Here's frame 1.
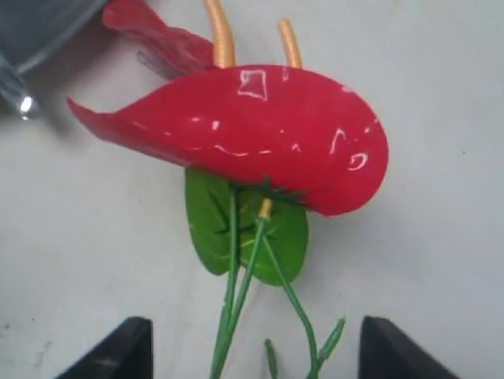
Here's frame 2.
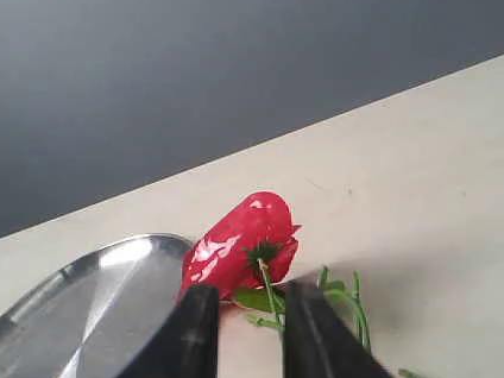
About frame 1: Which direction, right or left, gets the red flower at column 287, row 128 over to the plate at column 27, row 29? left
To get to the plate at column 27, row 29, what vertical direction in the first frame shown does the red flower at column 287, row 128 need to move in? up
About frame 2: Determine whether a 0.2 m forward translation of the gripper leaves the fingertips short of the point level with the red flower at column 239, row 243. Yep.
